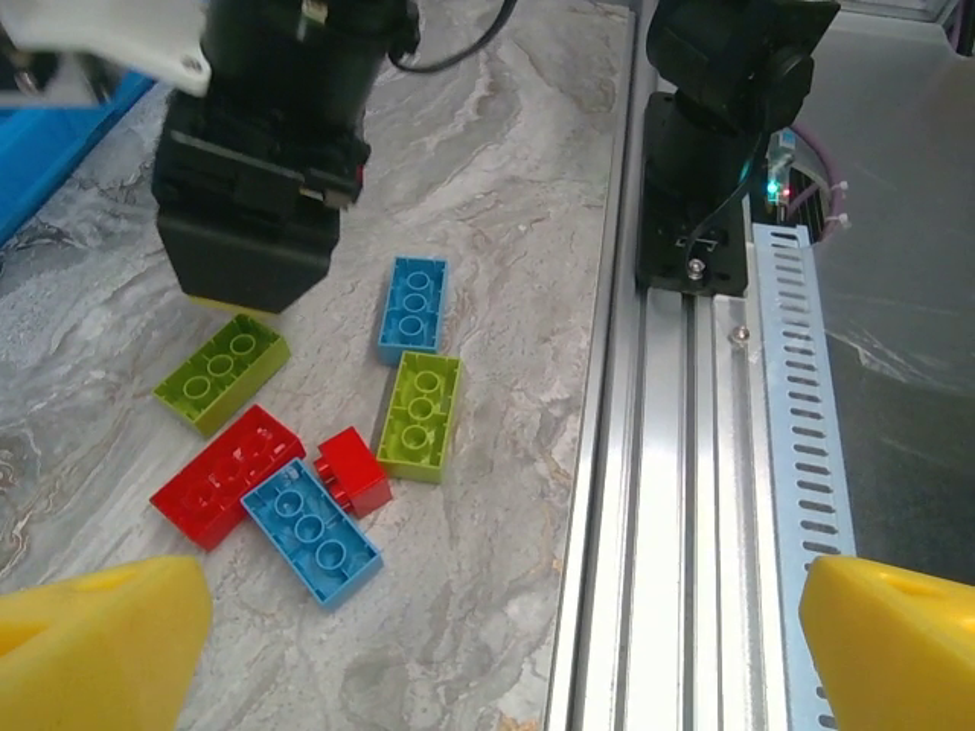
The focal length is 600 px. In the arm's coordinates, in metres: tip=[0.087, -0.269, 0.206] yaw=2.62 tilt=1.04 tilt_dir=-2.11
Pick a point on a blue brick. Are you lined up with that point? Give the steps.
Blue brick: pixel (293, 509)
Going straight down, the gripper lands at: (489, 701)
Gap right in the picture ≈ -0.093 m
Gap up in the picture ≈ 0.078 m
Picture right, in the arm's axes = (cos(yaw), sin(yaw)) = (cos(2.62), sin(2.62)) = (-0.867, 0.498)
Picture up, in the arm's axes = (-sin(yaw), cos(yaw)) = (-0.498, -0.867)
Move = gap right × picture right + gap up × picture up = -0.093 × (-0.867, 0.498) + 0.078 × (-0.498, -0.867) = (0.042, -0.114) m
Target = tip + move = (0.087, -0.269) + (0.042, -0.114) = (0.129, -0.383) m
Distance to move = √(0.042² + (-0.114)²) = 0.121 m
Lined up (within 0.02 m)? 0.121 ≥ 0.02, so no
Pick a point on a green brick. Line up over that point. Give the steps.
Green brick: pixel (246, 354)
Going straight down, the gripper lands at: (489, 701)
Gap right in the picture ≈ -0.129 m
Gap up in the picture ≈ 0.156 m
Picture right, in the arm's axes = (cos(yaw), sin(yaw)) = (cos(2.62), sin(2.62)) = (-0.867, 0.498)
Picture up, in the arm's axes = (-sin(yaw), cos(yaw)) = (-0.498, -0.867)
Move = gap right × picture right + gap up × picture up = -0.129 × (-0.867, 0.498) + 0.156 × (-0.498, -0.867) = (0.034, -0.199) m
Target = tip + move = (0.087, -0.269) + (0.034, -0.199) = (0.121, -0.468) m
Distance to move = √(0.034² + (-0.199)²) = 0.202 m
Lined up to begin with (within 0.02 m)? 0.202 ≥ 0.02, so no
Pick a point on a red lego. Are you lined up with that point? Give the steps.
Red lego: pixel (198, 501)
Going straight down, the gripper lands at: (489, 701)
Gap right in the picture ≈ -0.134 m
Gap up in the picture ≈ 0.077 m
Picture right, in the arm's axes = (cos(yaw), sin(yaw)) = (cos(2.62), sin(2.62)) = (-0.867, 0.498)
Picture up, in the arm's axes = (-sin(yaw), cos(yaw)) = (-0.498, -0.867)
Move = gap right × picture right + gap up × picture up = -0.134 × (-0.867, 0.498) + 0.077 × (-0.498, -0.867) = (0.078, -0.133) m
Target = tip + move = (0.087, -0.269) + (0.078, -0.133) = (0.165, -0.402) m
Distance to move = √(0.078² + (-0.133)²) = 0.154 m
Lined up (within 0.02 m)? 0.154 ≥ 0.02, so no
